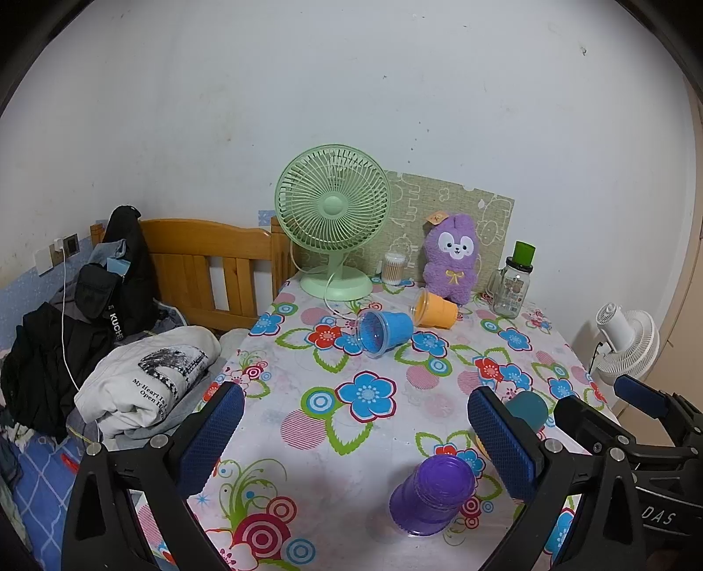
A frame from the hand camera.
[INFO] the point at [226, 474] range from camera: 229 mm.
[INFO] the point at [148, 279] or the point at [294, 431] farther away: The point at [148, 279].
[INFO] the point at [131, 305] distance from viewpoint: 632 mm.
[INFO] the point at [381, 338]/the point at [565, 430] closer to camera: The point at [565, 430].
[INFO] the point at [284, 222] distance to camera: 499 mm.
